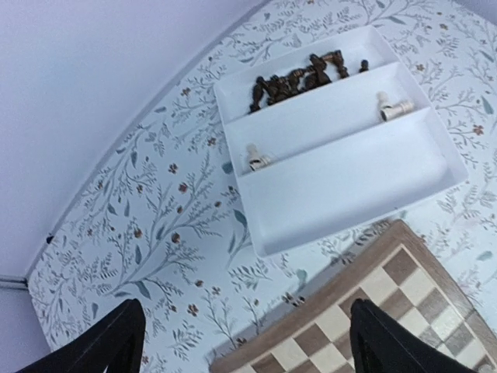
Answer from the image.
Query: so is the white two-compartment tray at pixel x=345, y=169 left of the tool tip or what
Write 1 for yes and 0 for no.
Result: 0
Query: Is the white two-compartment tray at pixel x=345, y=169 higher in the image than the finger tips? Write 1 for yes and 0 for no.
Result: 1
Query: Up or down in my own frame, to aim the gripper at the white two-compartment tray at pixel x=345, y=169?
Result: down
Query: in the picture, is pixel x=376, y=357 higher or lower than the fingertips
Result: lower
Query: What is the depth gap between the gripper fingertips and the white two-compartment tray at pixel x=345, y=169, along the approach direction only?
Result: around 8.9 in
